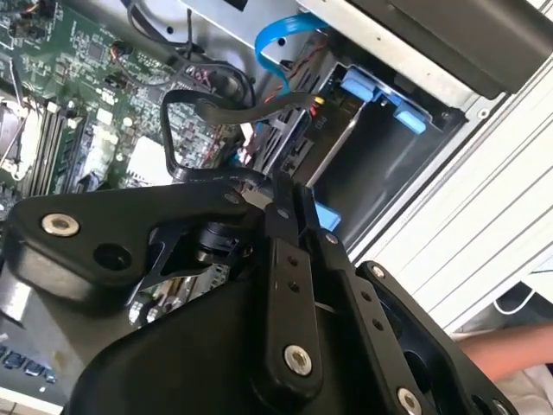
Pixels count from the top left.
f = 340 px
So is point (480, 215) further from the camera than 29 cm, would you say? yes
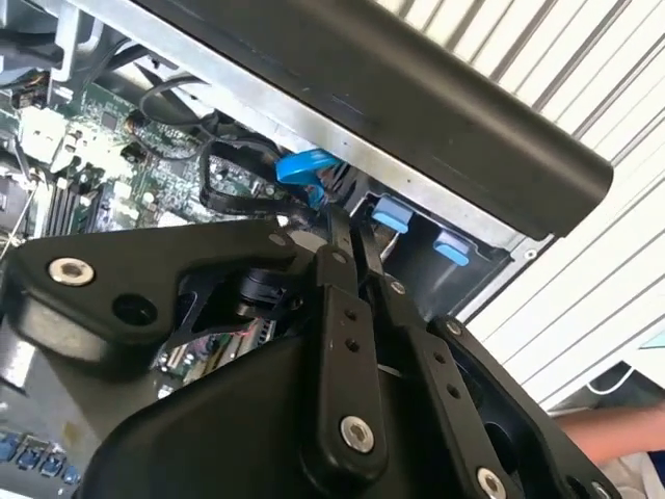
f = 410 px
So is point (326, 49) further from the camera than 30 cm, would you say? no
